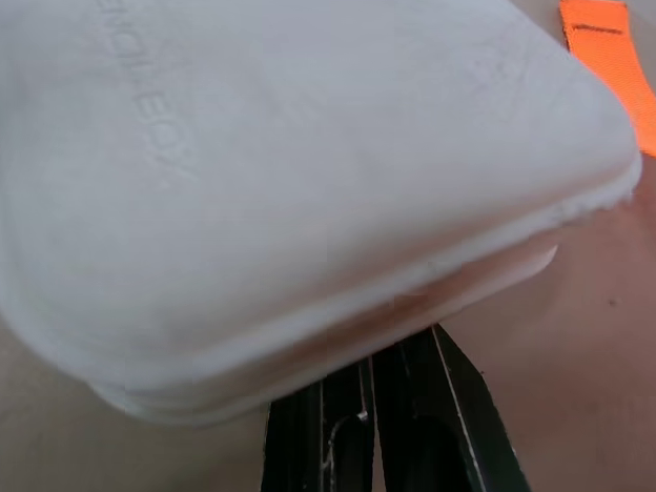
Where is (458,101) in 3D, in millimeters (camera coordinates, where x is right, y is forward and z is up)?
(22, 70, 24)

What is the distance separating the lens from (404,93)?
6.9 centimetres

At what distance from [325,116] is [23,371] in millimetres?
79

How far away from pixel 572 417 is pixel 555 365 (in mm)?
11

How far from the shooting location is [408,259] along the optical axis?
5.9cm

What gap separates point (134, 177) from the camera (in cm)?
5.8

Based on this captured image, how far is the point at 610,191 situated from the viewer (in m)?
0.076

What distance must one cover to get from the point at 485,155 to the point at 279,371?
0.046 meters

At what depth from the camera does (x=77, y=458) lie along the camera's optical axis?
7.8 cm

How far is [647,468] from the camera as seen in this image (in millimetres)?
90

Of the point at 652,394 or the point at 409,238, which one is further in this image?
the point at 652,394

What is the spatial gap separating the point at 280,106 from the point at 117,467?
7.0cm

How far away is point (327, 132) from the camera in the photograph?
0.209ft

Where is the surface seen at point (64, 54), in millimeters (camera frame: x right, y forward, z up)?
(-44, 67, 32)

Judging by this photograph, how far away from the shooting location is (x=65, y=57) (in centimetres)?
6.7

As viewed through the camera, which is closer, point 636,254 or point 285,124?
point 285,124

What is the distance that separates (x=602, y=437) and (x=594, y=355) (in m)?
0.018

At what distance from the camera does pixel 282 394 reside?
0.200 ft

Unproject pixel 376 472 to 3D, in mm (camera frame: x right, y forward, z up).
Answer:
(8, 69, -38)
